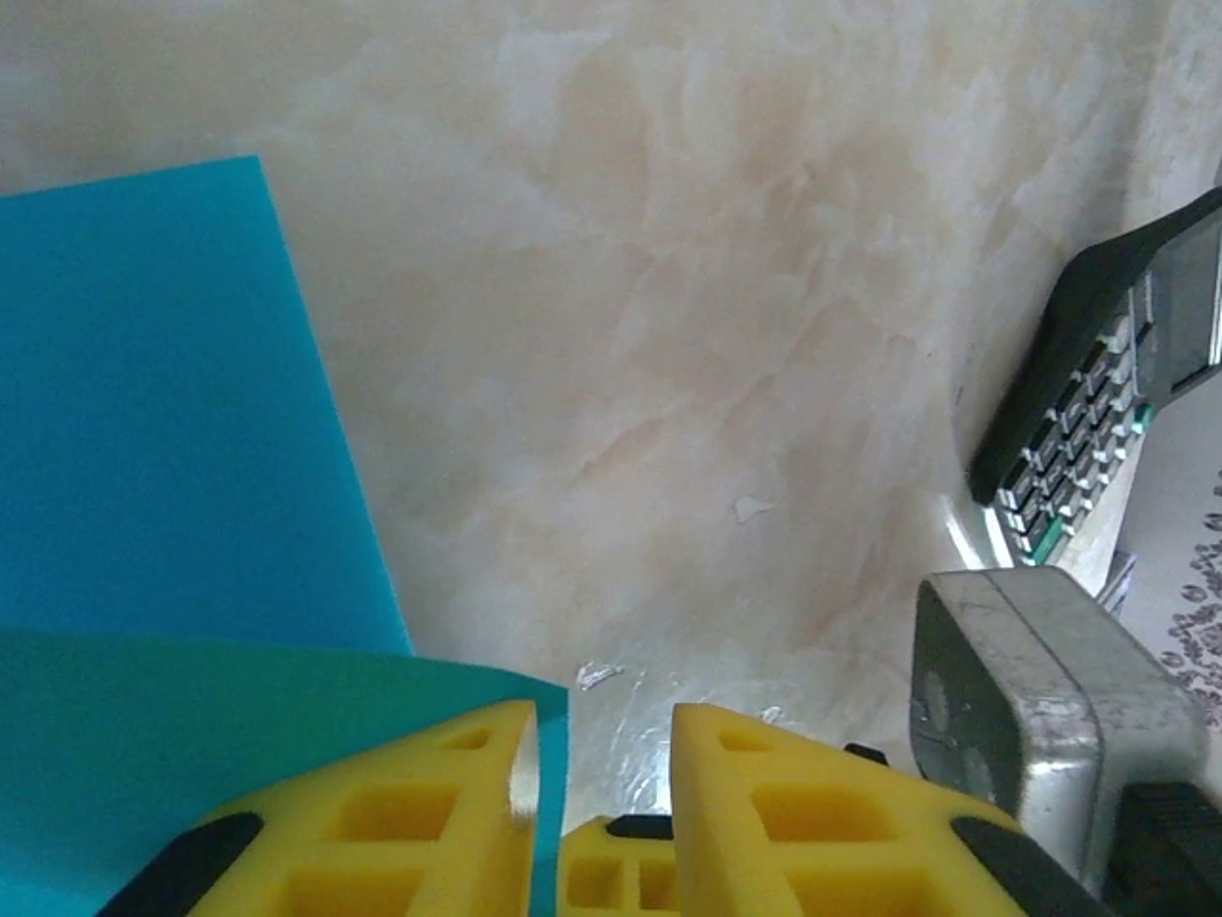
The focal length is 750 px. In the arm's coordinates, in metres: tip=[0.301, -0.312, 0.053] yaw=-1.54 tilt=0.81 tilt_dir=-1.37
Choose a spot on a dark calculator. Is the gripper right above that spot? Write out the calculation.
Dark calculator: at (1098, 383)
Where the gripper would land: (434, 626)
Gap right in the picture: about 0.264 m
Gap up in the picture: about 0.003 m
Picture right, in the arm's axes = (cos(yaw), sin(yaw)) = (cos(-1.54), sin(-1.54)) = (0.031, -1.000)
Picture up, in the arm's axes = (-sin(yaw), cos(yaw)) = (1.000, 0.031)
Move = gap right * picture right + gap up * picture up = 0.264 * (0.031, -1.000) + 0.003 * (1.000, 0.031) = (0.011, -0.264) m
Goal = tip + move = (0.301, -0.312) + (0.011, -0.264) = (0.312, -0.576) m
Length of the move = sqrt(0.011^2 + (-0.264)^2) = 0.264 m
Lined up (within 0.02 m)? 0.264 >= 0.02, so no
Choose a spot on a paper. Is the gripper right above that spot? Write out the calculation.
Paper: at (153, 421)
Where the gripper would land: (434, 626)
Gap right in the picture: about -0.035 m
Gap up in the picture: about 0.041 m
Picture right, in the arm's axes = (cos(yaw), sin(yaw)) = (cos(-1.54), sin(-1.54)) = (0.031, -1.000)
Picture up, in the arm's axes = (-sin(yaw), cos(yaw)) = (1.000, 0.031)
Move = gap right * picture right + gap up * picture up = -0.035 * (0.031, -1.000) + 0.041 * (1.000, 0.031) = (0.040, 0.036) m
Goal = tip + move = (0.301, -0.312) + (0.040, 0.036) = (0.341, -0.276) m
Length of the move = sqrt(0.040^2 + 0.036^2) = 0.054 m
Lined up (within 0.02 m)? 0.054 >= 0.02, so no
